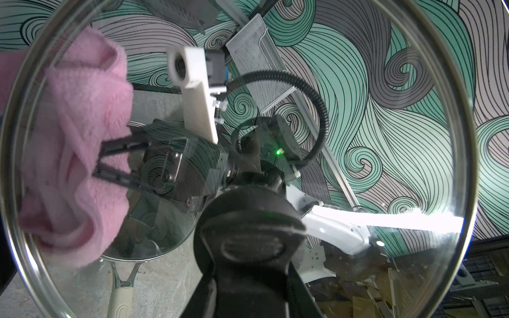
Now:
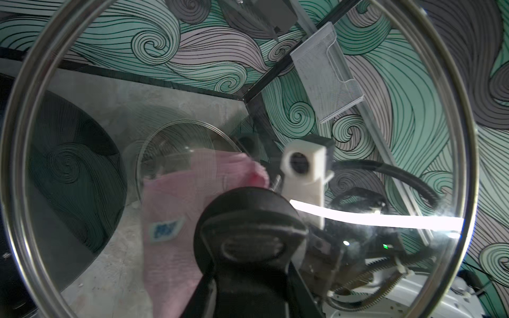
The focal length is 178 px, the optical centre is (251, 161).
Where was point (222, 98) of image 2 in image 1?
[159, 93]
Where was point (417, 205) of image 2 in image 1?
[345, 177]
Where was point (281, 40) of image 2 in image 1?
[215, 30]
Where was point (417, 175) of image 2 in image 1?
[343, 151]
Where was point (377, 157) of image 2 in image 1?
[312, 141]
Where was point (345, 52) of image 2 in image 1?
[277, 43]
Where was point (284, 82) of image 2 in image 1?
hidden
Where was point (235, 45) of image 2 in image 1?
[164, 35]
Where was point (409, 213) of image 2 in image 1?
[340, 185]
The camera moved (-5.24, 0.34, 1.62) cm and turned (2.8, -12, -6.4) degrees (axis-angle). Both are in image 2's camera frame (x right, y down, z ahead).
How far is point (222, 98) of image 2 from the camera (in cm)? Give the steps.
Match in image 1: (159, 93)
Lens distortion: small
With the camera's turn undone = (159, 93) rotated by (-2.8, 12, 6.4) degrees = (210, 101)
Parallax in x = 210 - 222 = -12 px
Pixels from centre = 210 - 251 = -41 px
Depth = (focal length · move right - pixels from centre · move ahead) / parallax = (178 · (-5.24) - (-41) · 1.62) / (-12) = (-932.72 - (-66.42)) / (-12) = -866.3 / (-12) = 72.2 cm
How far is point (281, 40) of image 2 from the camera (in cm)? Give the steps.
Match in image 1: (215, 30)
Lens distortion: small, but non-square pixels can throw off triangulation
Depth ≈ 65.5 cm
